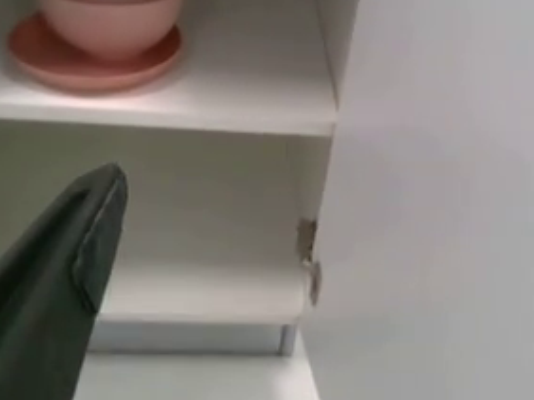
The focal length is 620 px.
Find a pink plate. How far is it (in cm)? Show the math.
Pixel: (61, 67)
Edge pixels: (9, 48), (172, 66)
Size in the image = sqrt((172 - 9)^2 + (66 - 48)^2) = 164 px
Physical size ≈ 15.2 cm
Distance = focal length * physical size / size in the image = 620 * 15.2 / 164 = 57.5 cm
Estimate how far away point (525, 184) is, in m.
0.30
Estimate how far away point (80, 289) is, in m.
0.10
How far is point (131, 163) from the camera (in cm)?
87.4
